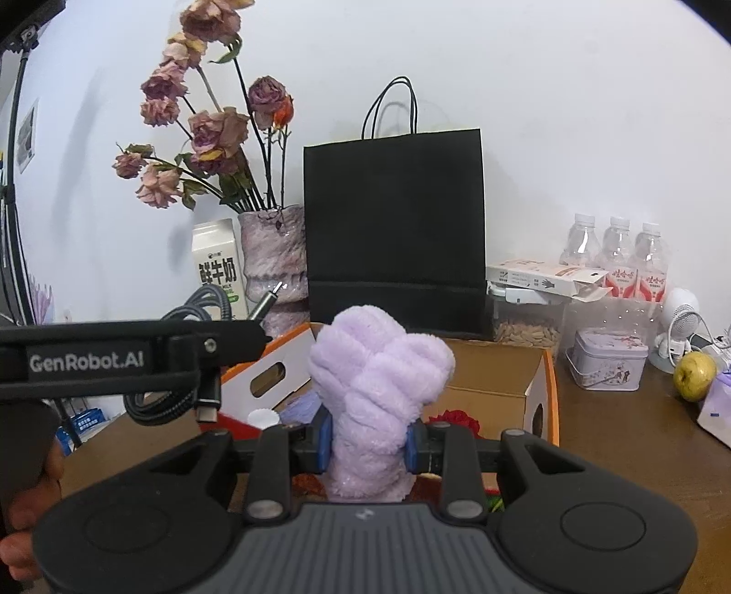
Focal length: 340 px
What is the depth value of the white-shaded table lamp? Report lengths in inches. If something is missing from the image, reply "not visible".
not visible

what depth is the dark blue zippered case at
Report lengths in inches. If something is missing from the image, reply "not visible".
not visible

How far is the tin from where the picture was taken? Report lengths in inches. If something is missing from the image, reply "not visible".
14.1 in

In this image, is the spot at x=608, y=355 over 30 in away from the camera? Yes or no?
no

Please tell me the depth of the spot at x=589, y=296 as seen from the camera. Report lengths in inches.
13.2 in

Find the nut jar and give the pixel. If something is missing from the image, reply "not visible".
x=526, y=329

